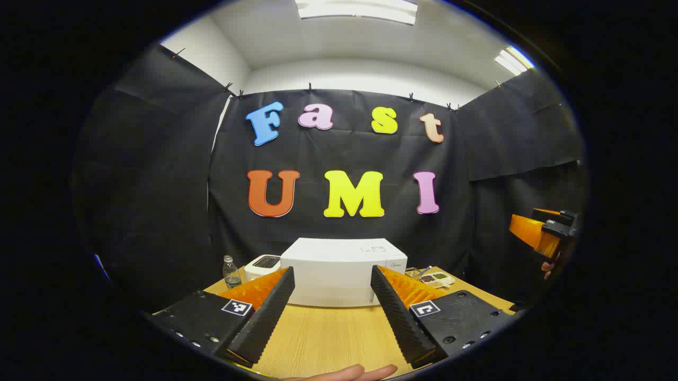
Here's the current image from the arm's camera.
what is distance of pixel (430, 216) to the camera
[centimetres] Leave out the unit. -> 91.4
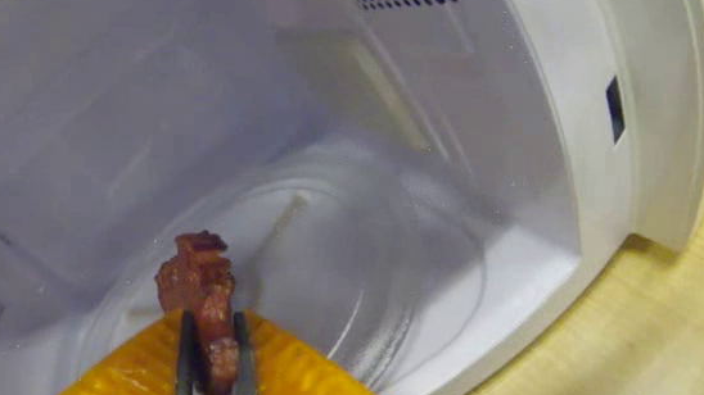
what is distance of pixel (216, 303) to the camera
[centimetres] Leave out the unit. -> 13.6
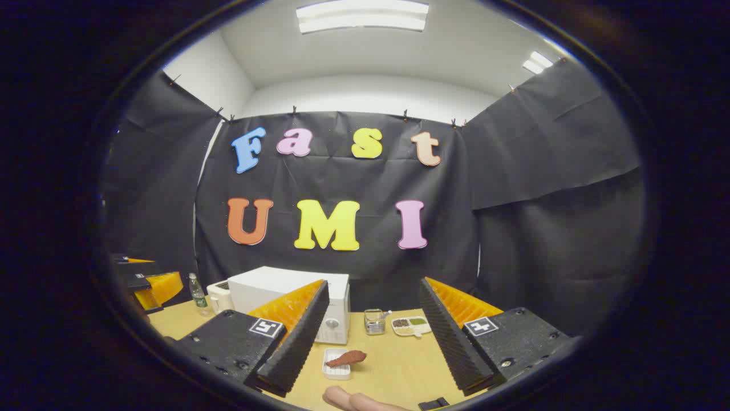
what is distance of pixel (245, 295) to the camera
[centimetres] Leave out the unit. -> 45.4
